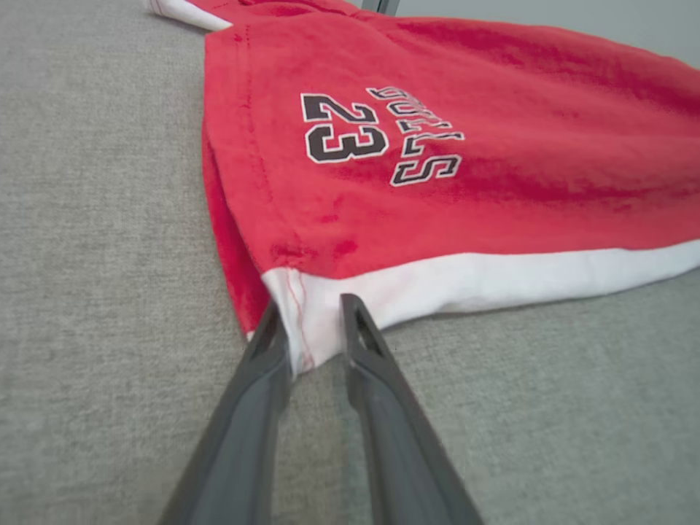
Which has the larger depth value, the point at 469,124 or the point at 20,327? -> The point at 469,124.
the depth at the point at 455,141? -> 0.147 m.
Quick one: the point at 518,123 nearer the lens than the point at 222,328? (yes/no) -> No.
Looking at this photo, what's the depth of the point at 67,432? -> 0.073 m.
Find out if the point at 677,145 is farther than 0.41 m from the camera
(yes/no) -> No.
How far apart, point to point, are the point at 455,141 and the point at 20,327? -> 0.156 m.
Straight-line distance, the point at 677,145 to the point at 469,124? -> 0.098 m.
